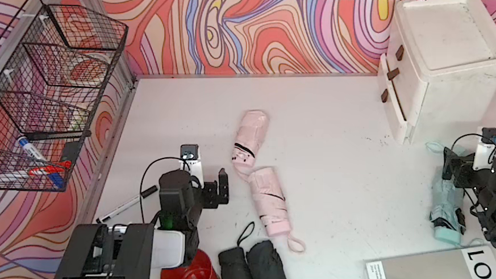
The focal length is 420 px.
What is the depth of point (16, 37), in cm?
76.4
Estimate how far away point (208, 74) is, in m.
1.28
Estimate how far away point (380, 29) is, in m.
1.16
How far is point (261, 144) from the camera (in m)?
1.07
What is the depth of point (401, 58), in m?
1.00
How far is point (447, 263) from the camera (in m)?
0.84
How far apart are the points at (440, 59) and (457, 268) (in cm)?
43.8
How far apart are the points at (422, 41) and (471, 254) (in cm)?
48.0
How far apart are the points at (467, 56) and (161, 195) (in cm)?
70.0
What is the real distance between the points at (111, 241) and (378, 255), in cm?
55.9
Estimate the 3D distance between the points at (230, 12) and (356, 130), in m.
0.46
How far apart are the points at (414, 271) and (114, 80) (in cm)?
95.5
